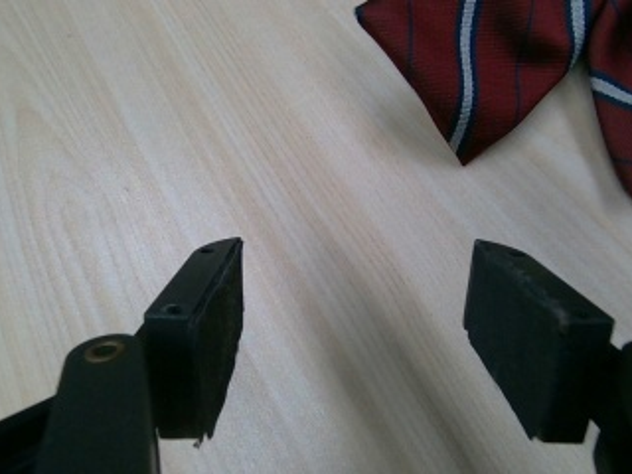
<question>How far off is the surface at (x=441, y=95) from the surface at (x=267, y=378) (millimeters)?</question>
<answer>The distance is about 105 mm.</answer>
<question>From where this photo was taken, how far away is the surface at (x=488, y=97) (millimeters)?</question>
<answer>135 mm, roughly.</answer>
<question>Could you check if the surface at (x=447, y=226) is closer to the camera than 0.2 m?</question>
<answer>yes</answer>
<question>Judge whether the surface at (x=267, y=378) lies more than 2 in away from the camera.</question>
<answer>yes</answer>
